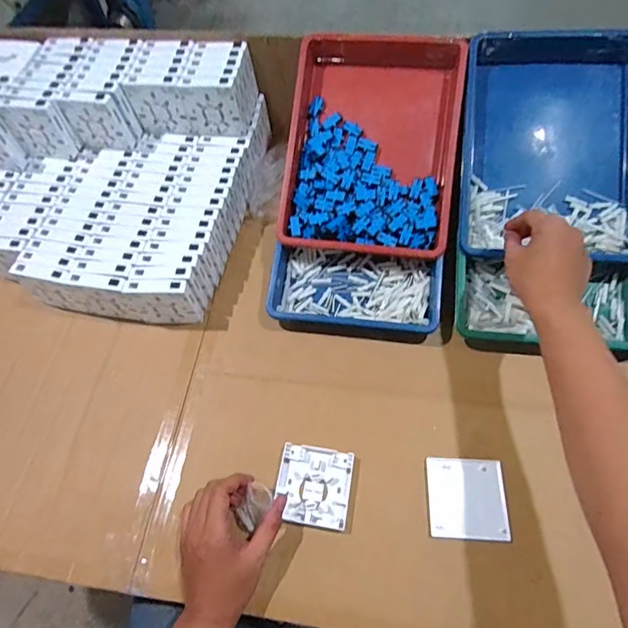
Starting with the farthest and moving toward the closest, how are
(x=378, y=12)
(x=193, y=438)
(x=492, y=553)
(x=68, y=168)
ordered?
(x=378, y=12) > (x=68, y=168) > (x=193, y=438) > (x=492, y=553)

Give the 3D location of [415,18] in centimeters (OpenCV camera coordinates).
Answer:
(52.2, -151.3, 229.5)

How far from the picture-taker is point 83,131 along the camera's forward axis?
2.319 feet

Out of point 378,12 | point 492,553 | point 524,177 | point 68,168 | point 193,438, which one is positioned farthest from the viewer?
point 378,12

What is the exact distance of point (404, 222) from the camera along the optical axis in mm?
622

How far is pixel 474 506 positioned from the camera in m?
0.501

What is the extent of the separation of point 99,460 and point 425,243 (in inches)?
20.40

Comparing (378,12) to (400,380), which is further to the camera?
(378,12)

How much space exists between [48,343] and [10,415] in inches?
4.38

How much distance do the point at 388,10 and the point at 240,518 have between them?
262.5 centimetres

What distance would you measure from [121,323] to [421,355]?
0.442 m

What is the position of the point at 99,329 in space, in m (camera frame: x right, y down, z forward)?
(-0.322, 0.024, 0.666)

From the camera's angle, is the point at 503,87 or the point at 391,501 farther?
the point at 503,87

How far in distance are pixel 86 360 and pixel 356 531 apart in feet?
1.451

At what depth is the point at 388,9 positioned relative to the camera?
2.351 metres

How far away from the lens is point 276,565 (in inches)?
19.52

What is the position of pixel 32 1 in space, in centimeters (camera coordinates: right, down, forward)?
(-109.7, -122.0, 175.3)

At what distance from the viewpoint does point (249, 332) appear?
0.638 meters

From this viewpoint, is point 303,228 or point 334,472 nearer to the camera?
point 334,472

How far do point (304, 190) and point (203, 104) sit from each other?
8.32 inches

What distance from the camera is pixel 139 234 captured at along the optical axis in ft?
2.079

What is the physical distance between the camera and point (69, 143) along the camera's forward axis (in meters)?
0.710

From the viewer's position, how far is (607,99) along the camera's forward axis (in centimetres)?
61.9
